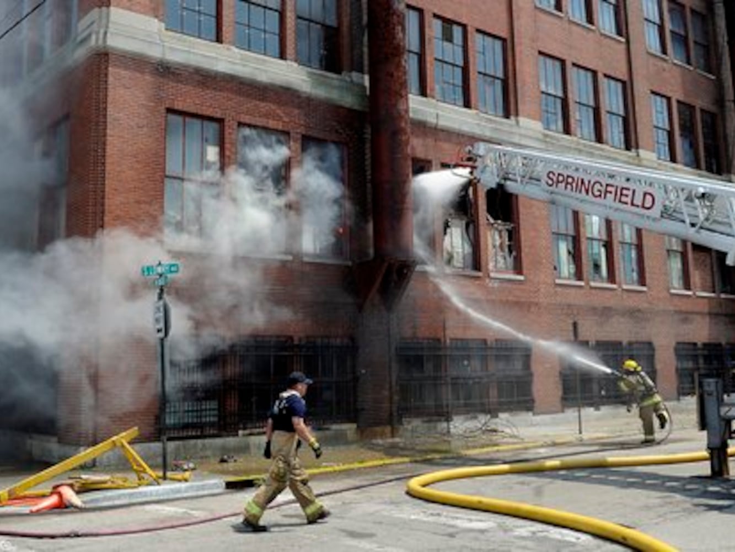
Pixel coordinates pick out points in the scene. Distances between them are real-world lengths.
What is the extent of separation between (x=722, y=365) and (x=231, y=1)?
1906 cm

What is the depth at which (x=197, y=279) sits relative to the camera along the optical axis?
13.4 m

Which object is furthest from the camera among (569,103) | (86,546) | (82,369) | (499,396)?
(569,103)

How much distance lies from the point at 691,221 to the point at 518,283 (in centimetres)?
890

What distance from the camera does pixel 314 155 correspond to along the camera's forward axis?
1582cm

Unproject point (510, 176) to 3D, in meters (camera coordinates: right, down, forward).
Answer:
(2.43, -1.70, 13.26)

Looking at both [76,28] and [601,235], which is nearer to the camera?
[76,28]

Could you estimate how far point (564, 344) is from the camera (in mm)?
19848

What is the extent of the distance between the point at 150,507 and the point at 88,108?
24.1ft

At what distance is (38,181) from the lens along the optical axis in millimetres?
14898

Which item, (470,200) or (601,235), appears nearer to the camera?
(470,200)

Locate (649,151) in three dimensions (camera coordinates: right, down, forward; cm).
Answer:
(855, -377, 2357)

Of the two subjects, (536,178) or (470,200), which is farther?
(470,200)

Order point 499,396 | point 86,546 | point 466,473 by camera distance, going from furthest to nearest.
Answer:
1. point 499,396
2. point 466,473
3. point 86,546

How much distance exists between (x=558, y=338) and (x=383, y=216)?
6896 millimetres

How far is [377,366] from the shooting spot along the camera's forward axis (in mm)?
15819

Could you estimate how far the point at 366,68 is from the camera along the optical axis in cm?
1672

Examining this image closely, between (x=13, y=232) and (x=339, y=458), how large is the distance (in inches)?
319

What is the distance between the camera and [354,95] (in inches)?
648

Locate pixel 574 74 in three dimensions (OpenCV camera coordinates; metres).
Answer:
(5.84, -5.67, 21.95)

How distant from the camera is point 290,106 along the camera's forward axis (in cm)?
1542

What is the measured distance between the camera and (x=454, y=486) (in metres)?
9.68

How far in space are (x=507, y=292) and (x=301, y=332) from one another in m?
6.15
